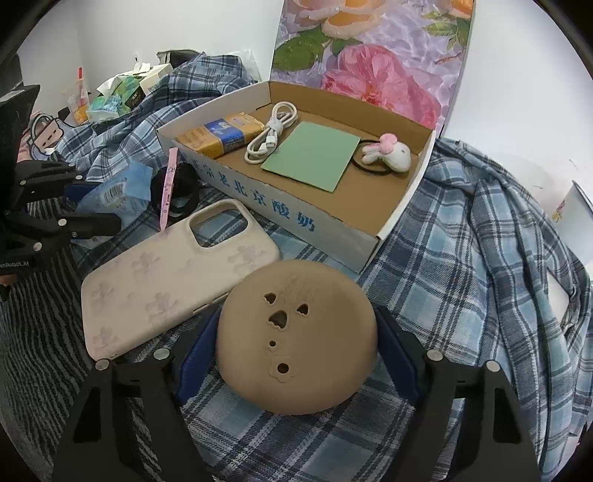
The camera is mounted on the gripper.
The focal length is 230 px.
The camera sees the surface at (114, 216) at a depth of 0.124 meters.
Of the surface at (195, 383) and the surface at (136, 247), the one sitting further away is the surface at (136, 247).
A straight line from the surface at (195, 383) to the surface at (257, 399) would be 0.028 meters long.
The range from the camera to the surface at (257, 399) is 0.082 meters.
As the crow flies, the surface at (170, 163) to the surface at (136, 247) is 0.079 meters.
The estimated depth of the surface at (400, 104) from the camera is 0.232 meters.
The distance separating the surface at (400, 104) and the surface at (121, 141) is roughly 0.427 meters.
